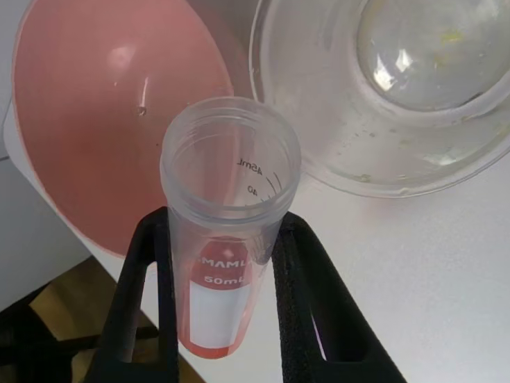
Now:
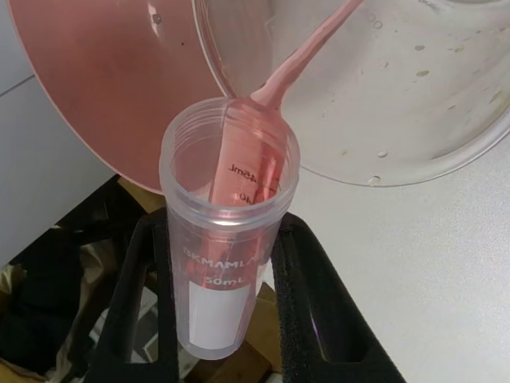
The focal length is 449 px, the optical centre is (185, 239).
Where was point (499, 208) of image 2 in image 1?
[449, 288]
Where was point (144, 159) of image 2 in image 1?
[119, 232]
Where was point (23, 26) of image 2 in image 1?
[20, 92]
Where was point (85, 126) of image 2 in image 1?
[60, 196]
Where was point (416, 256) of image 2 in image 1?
hidden
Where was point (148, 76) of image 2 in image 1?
[126, 159]
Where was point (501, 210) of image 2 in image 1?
[451, 290]
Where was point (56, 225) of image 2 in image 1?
out of view
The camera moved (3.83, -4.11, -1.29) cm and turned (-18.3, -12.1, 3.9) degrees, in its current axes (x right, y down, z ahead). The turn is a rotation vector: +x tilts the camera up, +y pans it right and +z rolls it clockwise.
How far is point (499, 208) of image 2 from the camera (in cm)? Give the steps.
Match in image 1: (449, 288)
Lens distortion: small
Corrected for the turn = (449, 288) rotated by (18.3, 12.1, -3.9) degrees = (605, 113)
Shift in x = 605 − 499 = 106 px
Pixels from centre = 605 − 185 = 420 px
Depth = (focal length × move right − pixels from centre × move ahead) ÷ shift = (449 × 3.83 − 420 × (-1.29)) ÷ 106 = (1719.67 − (-541.8)) ÷ 106 = 2261.47 ÷ 106 = 21.3 cm
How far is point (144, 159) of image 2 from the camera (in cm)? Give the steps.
Match in image 1: (119, 232)
Lens distortion: small
Corrected for the turn = (119, 232) rotated by (18.3, 12.1, -3.9) degrees = (209, 85)
Shift in y = 85 − 159 = -74 px
Pixels from centre = 85 − 239 = -154 px
Depth = (focal length × move down − pixels from centre × move ahead) ÷ shift = (449 × (-4.11) − (-154) × (-1.29)) ÷ (-74) = (-1845.39 − 198.66) ÷ (-74) = -2044.05 ÷ (-74) = 27.6 cm
